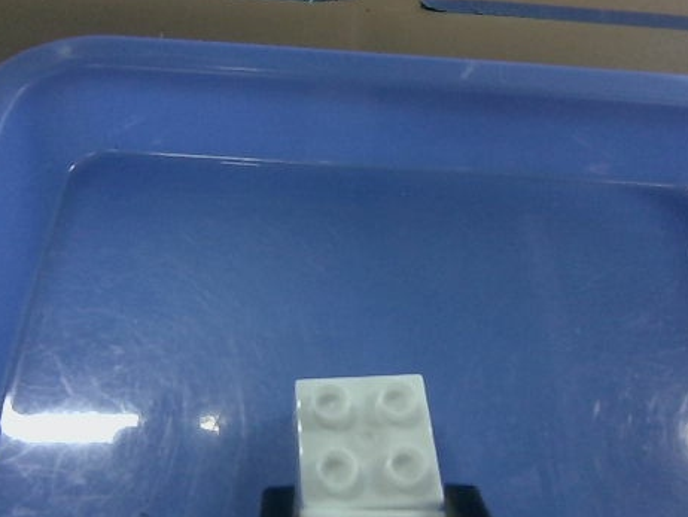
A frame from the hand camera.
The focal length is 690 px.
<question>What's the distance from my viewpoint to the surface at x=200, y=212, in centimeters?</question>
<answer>About 22.1 centimeters.</answer>
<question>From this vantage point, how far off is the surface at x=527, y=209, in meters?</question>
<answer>Roughly 0.232 meters from the viewpoint.</answer>
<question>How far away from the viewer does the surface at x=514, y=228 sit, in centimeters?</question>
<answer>I'd say 22.7 centimeters.</answer>
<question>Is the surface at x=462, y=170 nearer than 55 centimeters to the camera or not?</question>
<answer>yes</answer>
